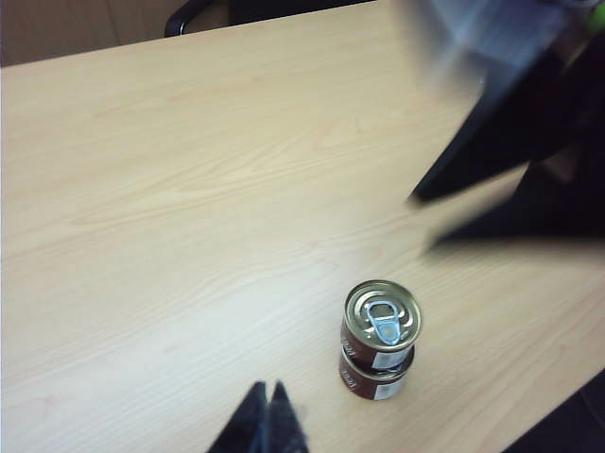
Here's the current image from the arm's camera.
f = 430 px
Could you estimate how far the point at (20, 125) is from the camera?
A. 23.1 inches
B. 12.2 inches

A.

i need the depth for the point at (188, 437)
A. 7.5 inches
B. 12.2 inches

B.

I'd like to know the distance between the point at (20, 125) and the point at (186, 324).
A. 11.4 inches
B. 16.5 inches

B.

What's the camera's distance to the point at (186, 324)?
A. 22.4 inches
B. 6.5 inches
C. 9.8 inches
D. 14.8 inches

D.

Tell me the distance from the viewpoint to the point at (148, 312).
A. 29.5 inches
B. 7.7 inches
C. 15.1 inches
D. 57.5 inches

C.

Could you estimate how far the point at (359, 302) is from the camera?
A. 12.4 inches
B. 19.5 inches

A.

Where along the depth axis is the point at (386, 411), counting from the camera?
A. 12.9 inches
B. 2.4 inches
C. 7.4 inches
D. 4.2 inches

A.

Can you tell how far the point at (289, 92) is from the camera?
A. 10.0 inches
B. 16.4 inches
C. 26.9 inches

C.

